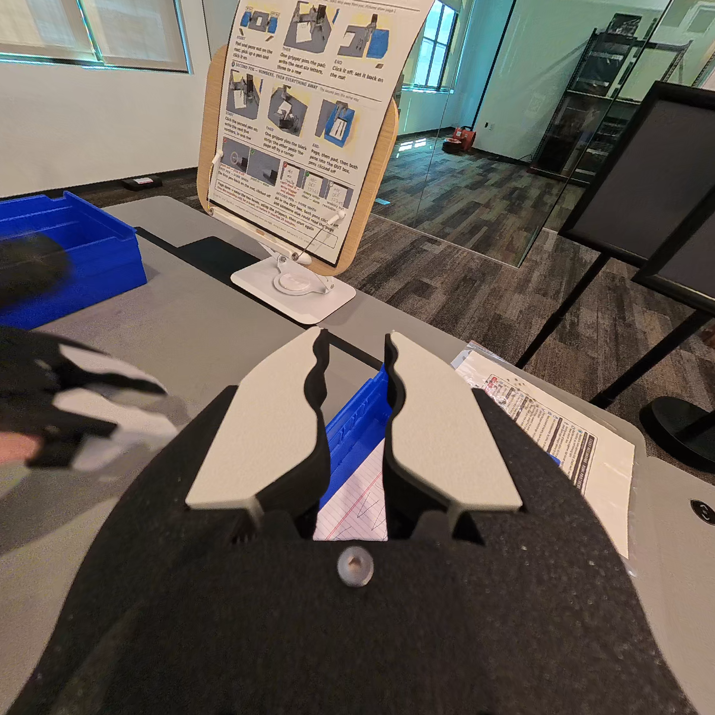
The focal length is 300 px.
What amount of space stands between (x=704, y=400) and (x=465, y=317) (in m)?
1.350

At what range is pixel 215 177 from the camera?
500 mm

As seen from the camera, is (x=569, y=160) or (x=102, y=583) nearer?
(x=102, y=583)

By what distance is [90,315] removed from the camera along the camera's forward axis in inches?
19.20

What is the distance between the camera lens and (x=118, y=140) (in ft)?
7.948

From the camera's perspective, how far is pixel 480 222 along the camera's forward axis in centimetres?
321.1

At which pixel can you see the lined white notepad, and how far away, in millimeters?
[356, 507], 342 millimeters

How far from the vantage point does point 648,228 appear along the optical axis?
2.240 ft

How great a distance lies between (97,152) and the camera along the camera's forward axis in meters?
2.349

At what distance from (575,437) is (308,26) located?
0.674 m

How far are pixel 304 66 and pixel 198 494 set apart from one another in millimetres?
518

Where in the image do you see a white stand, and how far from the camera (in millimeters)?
(317, 299), 604 millimeters

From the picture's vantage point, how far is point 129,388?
28.6cm

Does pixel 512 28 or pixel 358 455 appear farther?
pixel 512 28

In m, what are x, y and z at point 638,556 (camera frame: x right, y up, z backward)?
(0.332, -0.235, -0.355)

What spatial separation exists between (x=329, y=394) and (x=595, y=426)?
428mm

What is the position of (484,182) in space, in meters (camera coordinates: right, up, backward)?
(1.903, 2.621, -4.488)

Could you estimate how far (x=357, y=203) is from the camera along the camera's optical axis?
0.396 meters

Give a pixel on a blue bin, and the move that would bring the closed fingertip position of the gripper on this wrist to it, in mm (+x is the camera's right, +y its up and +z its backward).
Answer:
(356, 418), offset (-1, -80, -203)

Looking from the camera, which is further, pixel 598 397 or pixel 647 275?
pixel 598 397
